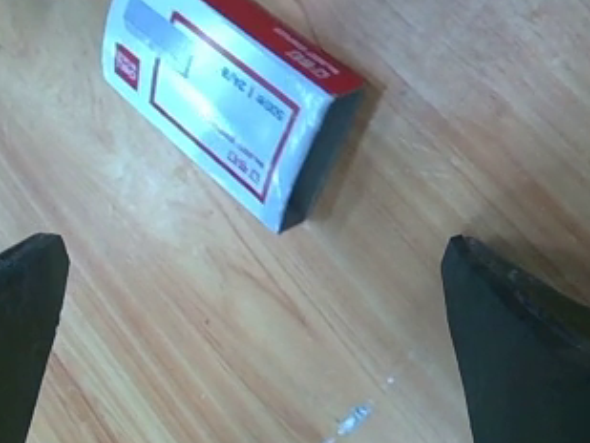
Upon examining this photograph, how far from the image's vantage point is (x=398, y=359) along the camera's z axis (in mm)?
173

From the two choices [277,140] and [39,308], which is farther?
[277,140]

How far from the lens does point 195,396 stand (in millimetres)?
231

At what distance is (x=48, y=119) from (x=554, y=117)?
0.555 ft

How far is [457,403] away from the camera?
6.53 inches

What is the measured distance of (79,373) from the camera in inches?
10.90

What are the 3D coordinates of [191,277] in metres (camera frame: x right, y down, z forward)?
(-0.030, 0.016, 0.215)

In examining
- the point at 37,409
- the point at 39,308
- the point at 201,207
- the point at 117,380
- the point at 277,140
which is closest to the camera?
the point at 39,308

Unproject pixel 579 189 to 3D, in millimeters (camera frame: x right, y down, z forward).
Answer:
(51, -6, 133)

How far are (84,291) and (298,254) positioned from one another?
0.105m

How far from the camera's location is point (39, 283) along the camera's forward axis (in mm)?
136

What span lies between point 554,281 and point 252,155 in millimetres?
68

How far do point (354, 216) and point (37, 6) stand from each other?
0.425 feet

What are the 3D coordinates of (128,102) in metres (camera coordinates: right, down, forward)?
(-0.048, -0.034, 0.211)

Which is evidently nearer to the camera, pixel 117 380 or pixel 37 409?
pixel 117 380

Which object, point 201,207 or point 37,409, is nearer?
point 201,207

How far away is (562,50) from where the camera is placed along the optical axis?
0.415ft

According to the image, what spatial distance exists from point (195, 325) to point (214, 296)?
15 millimetres

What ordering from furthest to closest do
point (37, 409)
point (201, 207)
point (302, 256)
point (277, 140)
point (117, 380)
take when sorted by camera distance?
point (37, 409) → point (117, 380) → point (201, 207) → point (302, 256) → point (277, 140)

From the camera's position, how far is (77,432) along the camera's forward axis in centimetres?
29.2

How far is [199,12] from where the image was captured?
165 mm

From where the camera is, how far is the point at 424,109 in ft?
0.486

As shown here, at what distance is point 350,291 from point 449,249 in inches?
1.35
